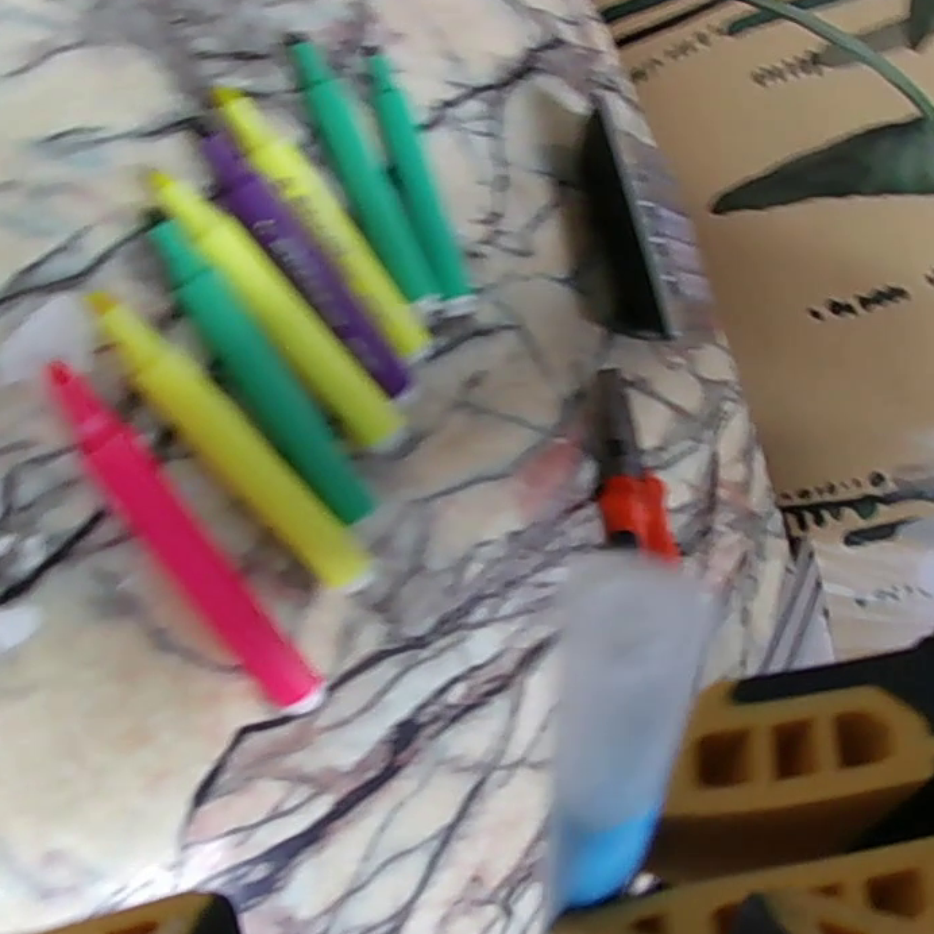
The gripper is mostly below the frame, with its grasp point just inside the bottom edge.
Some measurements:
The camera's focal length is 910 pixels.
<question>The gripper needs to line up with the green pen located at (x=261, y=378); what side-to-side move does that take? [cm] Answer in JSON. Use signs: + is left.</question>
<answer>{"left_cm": 5.5}</answer>
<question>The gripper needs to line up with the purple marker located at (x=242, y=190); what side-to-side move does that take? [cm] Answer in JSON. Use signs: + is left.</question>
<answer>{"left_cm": 6.4}</answer>
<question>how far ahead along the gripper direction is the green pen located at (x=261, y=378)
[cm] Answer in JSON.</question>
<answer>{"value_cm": 19.2}</answer>
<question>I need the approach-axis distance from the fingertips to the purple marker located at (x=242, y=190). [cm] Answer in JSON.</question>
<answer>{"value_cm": 22.6}</answer>
